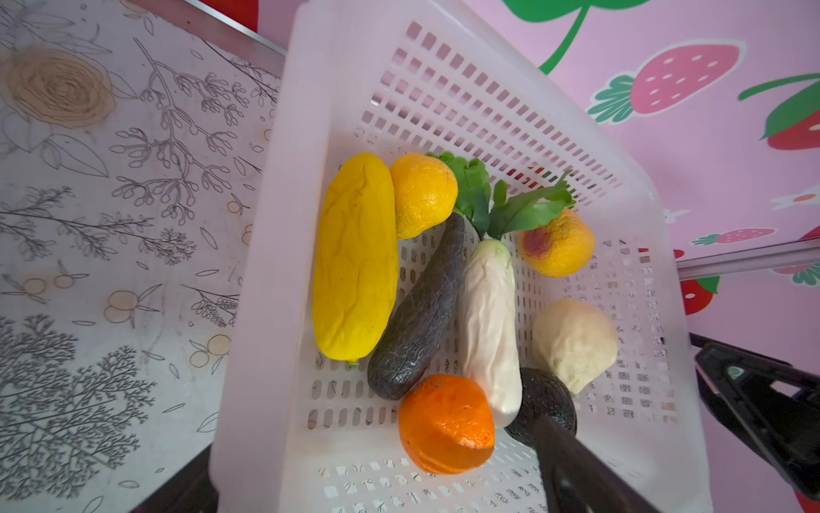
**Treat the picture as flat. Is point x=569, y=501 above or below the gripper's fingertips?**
below

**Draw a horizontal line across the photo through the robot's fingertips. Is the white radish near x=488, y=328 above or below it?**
above

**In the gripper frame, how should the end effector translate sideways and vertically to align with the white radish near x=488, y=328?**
right 64 mm; down 34 mm

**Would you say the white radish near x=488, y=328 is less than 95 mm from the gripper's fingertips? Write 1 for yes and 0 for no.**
0

